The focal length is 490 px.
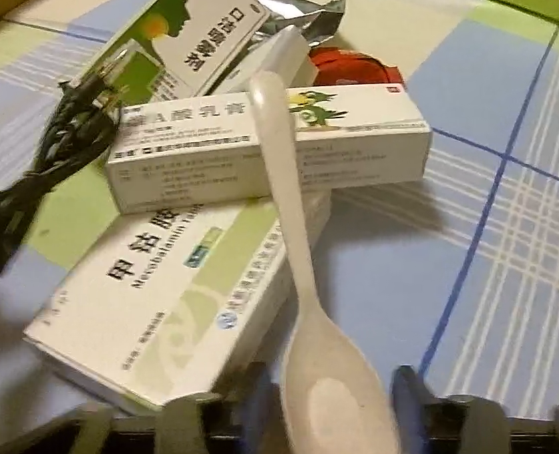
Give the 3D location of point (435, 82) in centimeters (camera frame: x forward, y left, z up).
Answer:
(30.7, -10.0, 9.6)

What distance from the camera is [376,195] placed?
0.238 m

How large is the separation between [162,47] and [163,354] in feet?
0.514

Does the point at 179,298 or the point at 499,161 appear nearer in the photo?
the point at 179,298

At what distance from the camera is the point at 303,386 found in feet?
0.448

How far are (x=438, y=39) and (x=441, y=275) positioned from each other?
226 millimetres

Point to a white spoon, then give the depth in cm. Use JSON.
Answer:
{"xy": [326, 397], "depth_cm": 13.5}

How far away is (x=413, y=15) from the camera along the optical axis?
0.377 meters

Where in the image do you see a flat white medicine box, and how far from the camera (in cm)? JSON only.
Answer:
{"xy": [173, 310], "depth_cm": 16.5}

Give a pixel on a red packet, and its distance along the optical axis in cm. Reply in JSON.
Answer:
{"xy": [353, 67], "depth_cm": 28.0}

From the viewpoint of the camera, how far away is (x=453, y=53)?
13.18 inches

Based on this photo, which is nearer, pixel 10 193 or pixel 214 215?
pixel 10 193

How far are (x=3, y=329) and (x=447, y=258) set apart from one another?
0.198 m

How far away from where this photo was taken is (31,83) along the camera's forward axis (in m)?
0.327

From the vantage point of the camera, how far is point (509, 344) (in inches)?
7.10

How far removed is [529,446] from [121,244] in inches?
6.14

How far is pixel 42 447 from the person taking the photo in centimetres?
7.4

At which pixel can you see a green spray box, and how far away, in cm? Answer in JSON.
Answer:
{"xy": [179, 37], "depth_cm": 24.2}

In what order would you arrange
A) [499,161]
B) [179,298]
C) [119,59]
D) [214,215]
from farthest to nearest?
[499,161]
[119,59]
[214,215]
[179,298]

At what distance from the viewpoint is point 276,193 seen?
17.6 centimetres

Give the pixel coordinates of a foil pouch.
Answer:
[300,20]

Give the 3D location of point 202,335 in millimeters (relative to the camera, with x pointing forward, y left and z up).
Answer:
(158, 25, -35)
